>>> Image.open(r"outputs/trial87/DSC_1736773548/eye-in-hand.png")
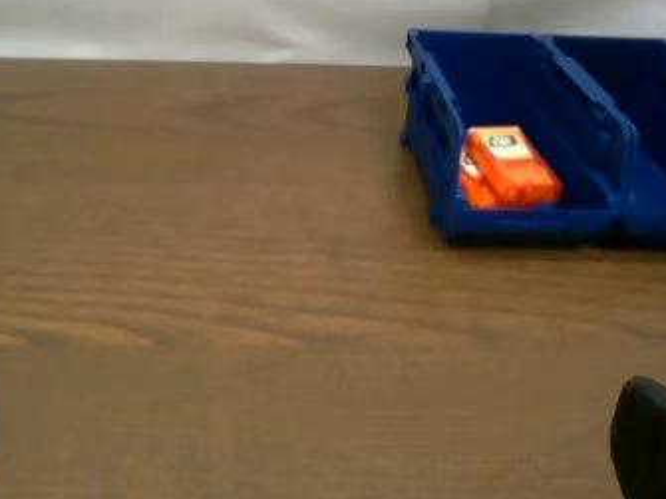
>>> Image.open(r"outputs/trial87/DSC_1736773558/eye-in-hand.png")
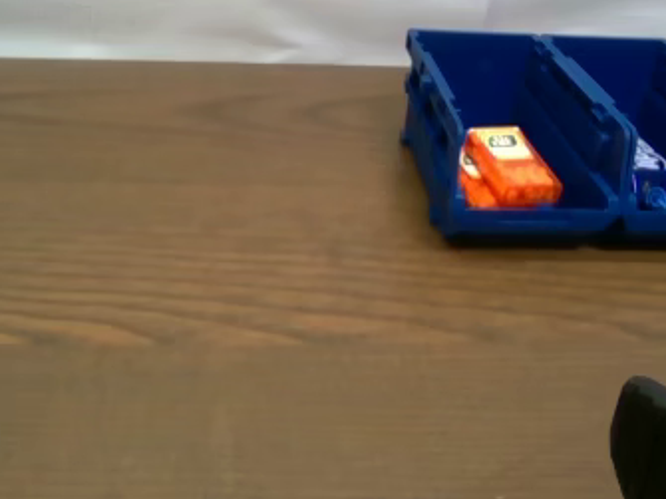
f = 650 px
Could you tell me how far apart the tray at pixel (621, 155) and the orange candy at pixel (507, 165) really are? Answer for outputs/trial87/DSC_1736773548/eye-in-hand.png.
6.1 cm
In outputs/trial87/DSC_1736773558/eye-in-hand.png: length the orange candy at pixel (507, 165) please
6.0 cm
